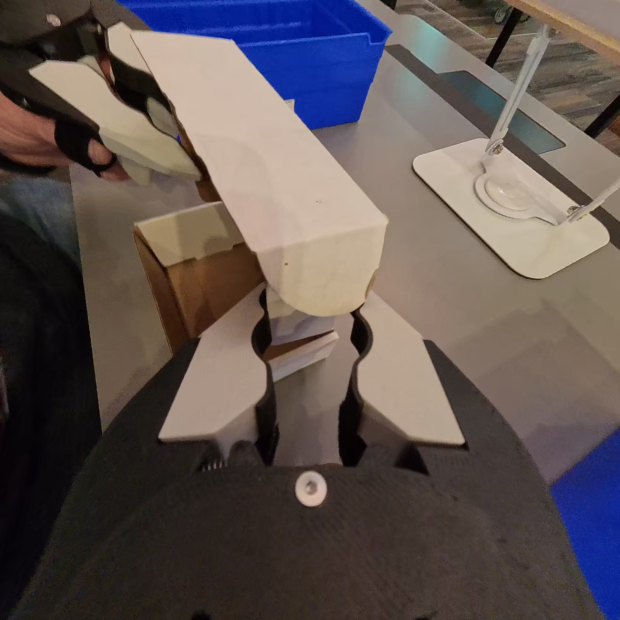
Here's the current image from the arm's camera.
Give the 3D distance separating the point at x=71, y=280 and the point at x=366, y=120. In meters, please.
They're about 0.442 m apart.

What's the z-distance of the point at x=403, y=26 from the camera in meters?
Depth: 0.590 m.

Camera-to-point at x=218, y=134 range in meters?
It's 0.105 m away.

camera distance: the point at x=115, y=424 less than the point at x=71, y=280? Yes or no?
Yes.

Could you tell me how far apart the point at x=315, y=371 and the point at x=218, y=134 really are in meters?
It comes to 0.176 m.

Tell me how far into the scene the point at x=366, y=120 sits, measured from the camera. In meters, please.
The camera is 0.404 m from the point at x=366, y=120.

